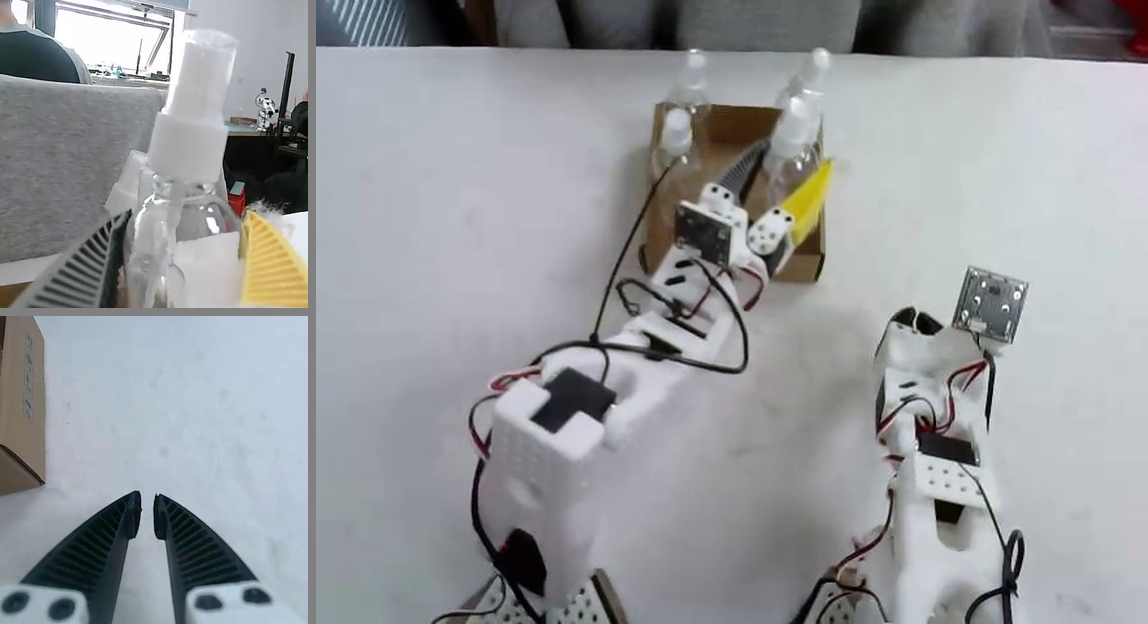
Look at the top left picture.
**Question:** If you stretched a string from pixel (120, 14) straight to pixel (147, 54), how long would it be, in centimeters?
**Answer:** 35.9 centimeters

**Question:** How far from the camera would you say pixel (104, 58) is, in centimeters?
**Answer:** 256.3 centimeters

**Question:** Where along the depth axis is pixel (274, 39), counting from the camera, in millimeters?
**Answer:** 2842 millimeters

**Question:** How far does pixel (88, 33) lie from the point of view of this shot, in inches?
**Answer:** 98.2 inches

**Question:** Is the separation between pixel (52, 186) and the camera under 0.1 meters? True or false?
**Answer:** false

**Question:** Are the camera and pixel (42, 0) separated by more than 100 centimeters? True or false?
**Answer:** true

